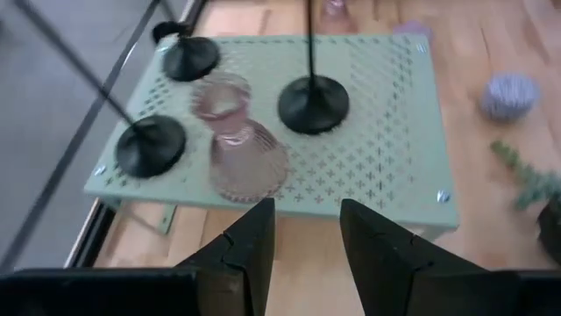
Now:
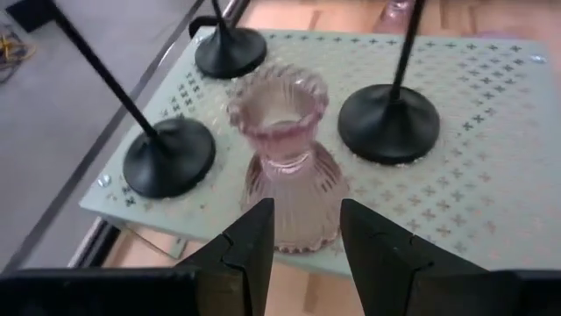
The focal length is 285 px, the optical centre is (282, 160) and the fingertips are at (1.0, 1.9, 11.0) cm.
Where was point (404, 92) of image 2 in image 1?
[320, 81]
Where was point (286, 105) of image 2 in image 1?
[228, 100]
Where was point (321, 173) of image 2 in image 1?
[260, 142]
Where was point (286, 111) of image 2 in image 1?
[229, 104]
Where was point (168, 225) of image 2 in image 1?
[157, 196]
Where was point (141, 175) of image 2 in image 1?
[131, 161]
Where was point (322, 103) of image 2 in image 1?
[245, 96]
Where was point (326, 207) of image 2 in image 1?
[266, 166]
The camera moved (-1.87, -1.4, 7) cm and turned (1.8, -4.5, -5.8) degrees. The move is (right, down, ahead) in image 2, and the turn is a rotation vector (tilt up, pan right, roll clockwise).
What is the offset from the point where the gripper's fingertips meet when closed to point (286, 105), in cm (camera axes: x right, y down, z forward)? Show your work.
Match in image 1: (228, 100)
Lens distortion: small
Corrected for the turn = (228, 100) rotated by (-1.8, 4.5, 5.8) degrees = (257, 106)
Parallax in x = 257 - 286 = -29 px
Pixels from centre = 257 - 282 = -25 px
Depth = (focal length * move right - pixels from centre * move ahead) / parallax = (285 * (-1.87) - (-25) * 7) / (-29) = (-532.95 - (-175)) / (-29) = -357.95 / (-29) = 12.3 cm
Right of the camera = (x - centre x) * depth / focal length = (286 - 282) * 12.3 / 285 = 0.2 cm
Down from the camera = (y - centre y) * depth / focal length = (105 - 160) * 12.3 / 285 = -2.4 cm
From the fingertips = (right, down, depth) - fingertips = (0.2, -2.4, 12.3) - (1.0, 1.9, 11.0) = (-0.8, -4.3, 1.3) cm
Between the fingers? no
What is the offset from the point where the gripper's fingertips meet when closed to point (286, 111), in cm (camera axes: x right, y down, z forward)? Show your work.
Match in image 1: (229, 104)
Lens distortion: small
Corrected for the turn = (229, 104) rotated by (-1.8, 4.5, 5.8) degrees = (257, 110)
Parallax in x = 257 - 286 = -29 px
Pixels from centre = 257 - 282 = -25 px
Depth = (focal length * move right - pixels from centre * move ahead) / parallax = (285 * (-1.87) - (-25) * 7) / (-29) = (-532.95 - (-175)) / (-29) = -357.95 / (-29) = 12.3 cm
Right of the camera = (x - centre x) * depth / focal length = (286 - 282) * 12.3 / 285 = 0.2 cm
Down from the camera = (y - centre y) * depth / focal length = (111 - 160) * 12.3 / 285 = -2.1 cm
From the fingertips = (right, down, depth) - fingertips = (0.2, -2.1, 12.3) - (1.0, 1.9, 11.0) = (-0.8, -4.0, 1.3) cm
Between the fingers? no
